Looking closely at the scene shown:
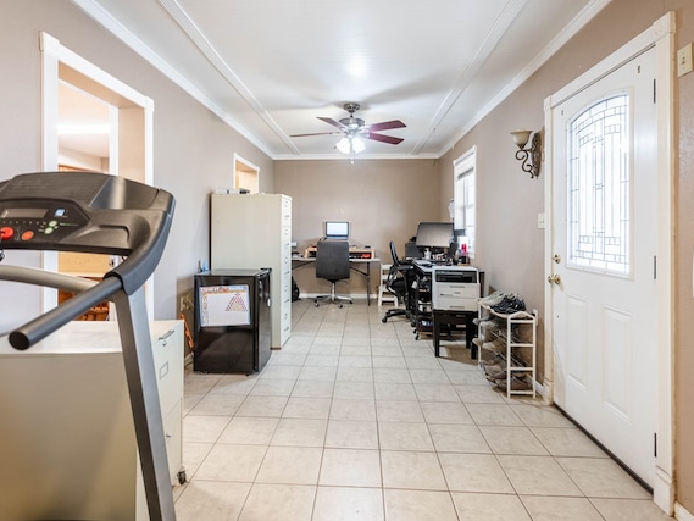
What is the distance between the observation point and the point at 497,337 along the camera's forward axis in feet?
10.2

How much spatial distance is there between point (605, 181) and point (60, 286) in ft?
8.31

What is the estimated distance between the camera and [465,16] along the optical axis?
2.32 metres

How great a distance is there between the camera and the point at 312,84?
11.1 ft

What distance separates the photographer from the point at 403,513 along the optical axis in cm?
159

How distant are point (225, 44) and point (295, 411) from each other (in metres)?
2.69

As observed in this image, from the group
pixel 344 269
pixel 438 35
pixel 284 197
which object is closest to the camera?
pixel 438 35

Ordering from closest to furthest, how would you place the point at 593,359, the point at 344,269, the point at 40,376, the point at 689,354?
the point at 40,376, the point at 689,354, the point at 593,359, the point at 344,269

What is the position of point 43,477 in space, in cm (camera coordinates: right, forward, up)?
(-108, 129, -77)

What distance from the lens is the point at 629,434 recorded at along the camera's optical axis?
186cm

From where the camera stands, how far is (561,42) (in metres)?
2.46

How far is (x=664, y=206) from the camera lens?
5.32 ft

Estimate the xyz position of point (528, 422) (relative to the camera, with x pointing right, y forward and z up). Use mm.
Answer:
(1185, 2374, -1059)

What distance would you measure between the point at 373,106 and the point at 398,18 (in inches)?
65.1

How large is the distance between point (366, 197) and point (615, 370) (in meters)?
5.12

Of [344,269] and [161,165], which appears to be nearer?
[161,165]

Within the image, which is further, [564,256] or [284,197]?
[284,197]

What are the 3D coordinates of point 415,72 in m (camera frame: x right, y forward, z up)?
(0.59, 3.16, 1.63)

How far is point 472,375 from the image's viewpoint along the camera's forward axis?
3.16 m

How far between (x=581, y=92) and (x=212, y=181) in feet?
11.0

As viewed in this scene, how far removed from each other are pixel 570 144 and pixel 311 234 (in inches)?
191

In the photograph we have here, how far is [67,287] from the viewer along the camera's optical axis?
0.89m

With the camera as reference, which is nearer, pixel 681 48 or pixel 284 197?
pixel 681 48
